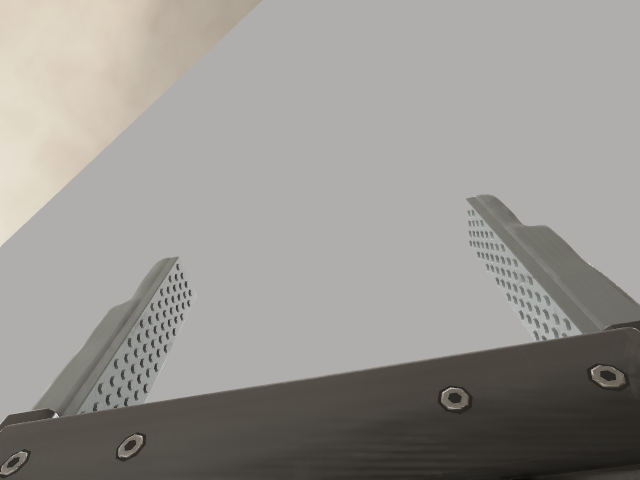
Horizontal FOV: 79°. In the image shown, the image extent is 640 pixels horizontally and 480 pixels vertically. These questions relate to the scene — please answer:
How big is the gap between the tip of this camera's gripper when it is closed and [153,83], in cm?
296.0

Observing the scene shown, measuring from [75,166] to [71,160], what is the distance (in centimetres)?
4.8

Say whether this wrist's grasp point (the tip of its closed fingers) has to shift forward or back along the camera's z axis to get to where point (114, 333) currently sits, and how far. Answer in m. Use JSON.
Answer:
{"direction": "back", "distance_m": 0.039}

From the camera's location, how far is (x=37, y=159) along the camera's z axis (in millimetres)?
2277

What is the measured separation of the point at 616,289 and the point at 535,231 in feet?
0.097

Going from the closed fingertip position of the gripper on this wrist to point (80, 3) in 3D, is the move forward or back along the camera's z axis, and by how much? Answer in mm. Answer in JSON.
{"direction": "forward", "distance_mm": 1966}

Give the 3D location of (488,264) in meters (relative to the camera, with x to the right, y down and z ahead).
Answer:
(0.056, 0.008, 0.129)

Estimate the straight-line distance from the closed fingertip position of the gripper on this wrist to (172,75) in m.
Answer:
3.037

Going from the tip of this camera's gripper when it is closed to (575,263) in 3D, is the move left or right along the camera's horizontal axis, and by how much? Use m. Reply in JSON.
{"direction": "right", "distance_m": 0.062}

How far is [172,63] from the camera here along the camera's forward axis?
8.903 ft

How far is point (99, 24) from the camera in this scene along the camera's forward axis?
7.344 ft

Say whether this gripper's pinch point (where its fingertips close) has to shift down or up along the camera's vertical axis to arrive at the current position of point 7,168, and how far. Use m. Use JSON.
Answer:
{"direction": "up", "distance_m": 0.404}

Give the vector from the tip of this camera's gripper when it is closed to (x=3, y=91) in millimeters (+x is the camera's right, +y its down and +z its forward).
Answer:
(-1637, -772, 1857)

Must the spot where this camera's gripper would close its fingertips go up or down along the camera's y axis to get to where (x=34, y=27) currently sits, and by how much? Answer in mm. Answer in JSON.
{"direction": "up", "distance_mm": 1098}

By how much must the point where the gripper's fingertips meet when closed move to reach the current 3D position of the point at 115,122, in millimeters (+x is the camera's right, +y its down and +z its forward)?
(-1349, -779, 2410)

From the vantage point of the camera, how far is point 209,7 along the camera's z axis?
2761 mm

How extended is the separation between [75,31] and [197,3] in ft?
2.846

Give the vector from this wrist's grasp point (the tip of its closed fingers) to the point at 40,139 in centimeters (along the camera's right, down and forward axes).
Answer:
(-161.5, -58.4, 209.3)

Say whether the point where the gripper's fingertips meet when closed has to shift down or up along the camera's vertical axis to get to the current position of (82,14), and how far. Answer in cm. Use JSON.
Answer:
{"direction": "up", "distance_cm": 125.0}

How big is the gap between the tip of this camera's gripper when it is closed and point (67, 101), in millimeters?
2712
